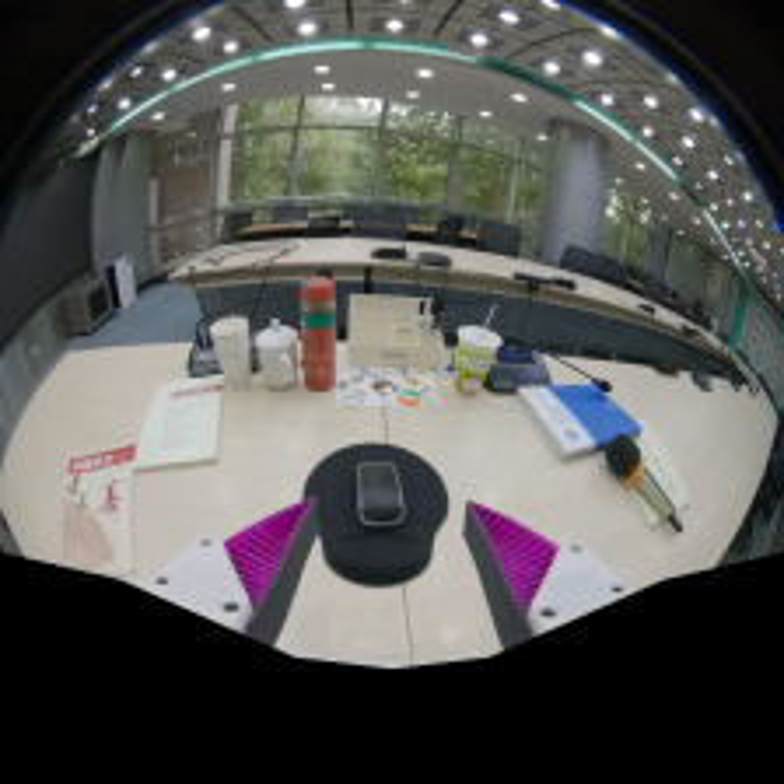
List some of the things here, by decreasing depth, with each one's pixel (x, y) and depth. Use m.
black microphone: [533, 281], 1.667 m
beige box: [383, 327], 0.722 m
colorful sticker sheet: [355, 386], 0.643 m
blue and white book: [575, 418], 0.580 m
green and white cup: [477, 348], 0.568 m
white lidded mug: [278, 348], 0.545 m
white cup: [229, 334], 0.512 m
red thermos bottle: [316, 295], 0.505 m
white paper notebook: [183, 418], 0.490 m
black microphone: [624, 456], 0.443 m
black mouse pad: [358, 554], 0.338 m

